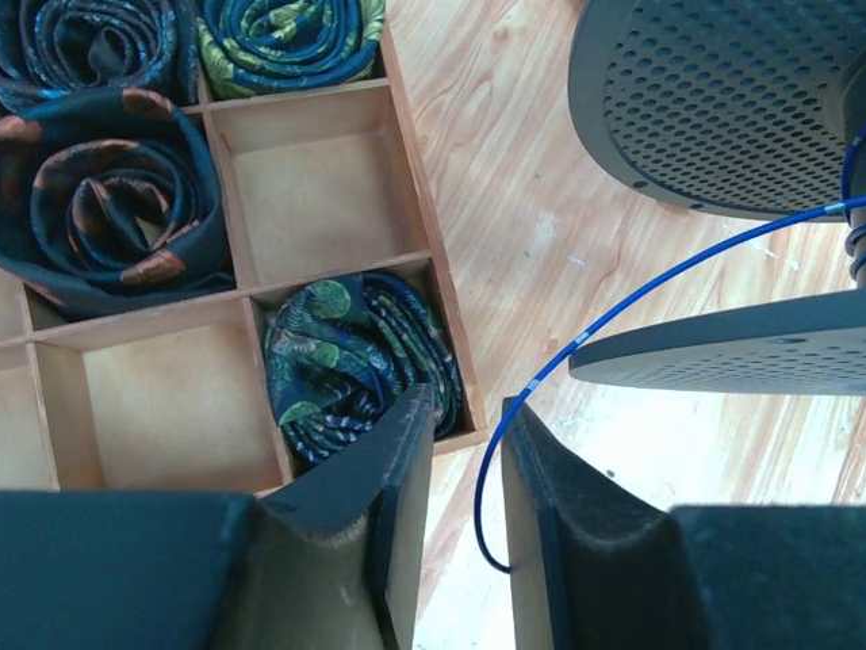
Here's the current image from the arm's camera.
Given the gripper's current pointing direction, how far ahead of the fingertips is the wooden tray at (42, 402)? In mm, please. 40 mm.
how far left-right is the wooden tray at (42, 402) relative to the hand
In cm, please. Left: 16.8 cm.
